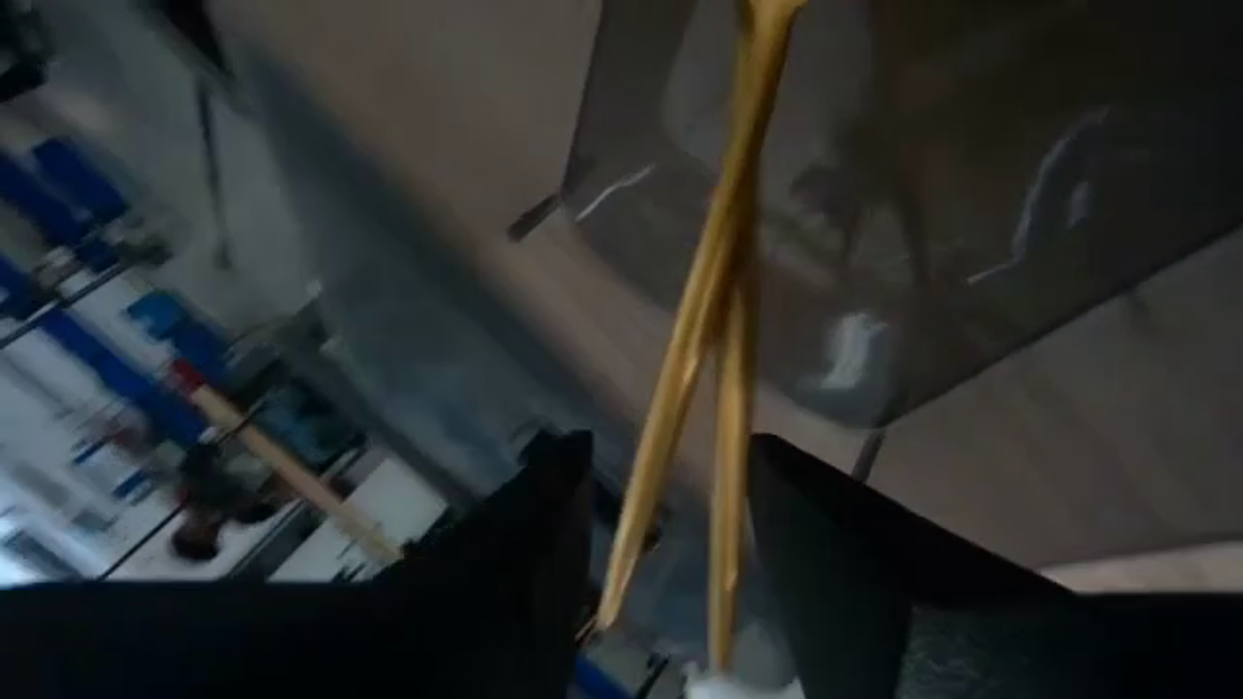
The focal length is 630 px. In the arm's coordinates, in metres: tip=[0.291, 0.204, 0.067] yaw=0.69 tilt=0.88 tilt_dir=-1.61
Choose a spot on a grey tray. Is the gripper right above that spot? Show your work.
Grey tray: pixel (935, 232)
Going straight down, the gripper lands at: (741, 395)
Gap right in the picture ≈ 0.011 m
Gap up in the picture ≈ 0.007 m
Picture right, in the arm's axes = (cos(yaw), sin(yaw)) = (cos(0.69), sin(0.69)) = (0.771, 0.637)
Picture up, in the arm's axes = (-sin(yaw), cos(yaw)) = (-0.637, 0.771)
Move = gap right × picture right + gap up × picture up = 0.011 × (0.771, 0.637) + 0.007 × (-0.637, 0.771) = (0.004, 0.012) m
Target = tip + move = (0.291, 0.204) + (0.004, 0.012) = (0.295, 0.216) m
Distance to move = √(0.004² + 0.012²) = 0.013 m
Lined up (within 0.02 m)? 0.013 < 0.02, so yes
